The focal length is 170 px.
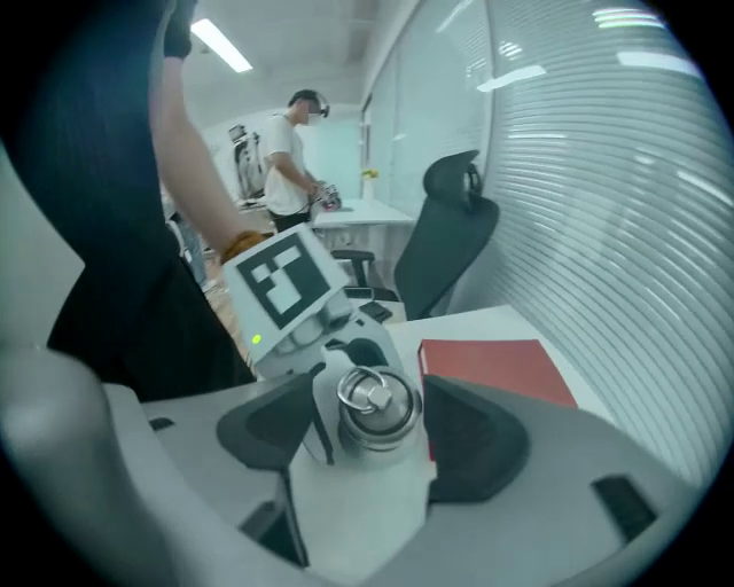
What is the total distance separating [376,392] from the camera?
0.101 metres

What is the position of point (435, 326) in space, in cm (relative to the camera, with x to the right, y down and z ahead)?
(13.9, 7.3, 34.0)

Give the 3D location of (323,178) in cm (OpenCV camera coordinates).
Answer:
(-76.6, -197.8, 267.5)

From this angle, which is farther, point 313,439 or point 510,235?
point 510,235

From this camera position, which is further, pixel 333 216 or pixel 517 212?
pixel 333 216

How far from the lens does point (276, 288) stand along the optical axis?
107 millimetres

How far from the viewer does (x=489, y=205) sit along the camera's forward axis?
33.6cm

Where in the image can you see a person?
[287, 161]

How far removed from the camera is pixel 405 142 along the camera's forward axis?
3.173 ft

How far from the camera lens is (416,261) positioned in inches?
26.17

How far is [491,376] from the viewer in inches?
8.06

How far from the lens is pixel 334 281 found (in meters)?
0.134

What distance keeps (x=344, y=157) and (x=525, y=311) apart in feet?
10.982

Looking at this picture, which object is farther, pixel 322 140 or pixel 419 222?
pixel 322 140

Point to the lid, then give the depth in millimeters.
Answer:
(375, 404), 97 millimeters

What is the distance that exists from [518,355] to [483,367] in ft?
0.270

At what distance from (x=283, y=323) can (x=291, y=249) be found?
0.172 feet

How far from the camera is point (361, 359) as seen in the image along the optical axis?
0.186 m
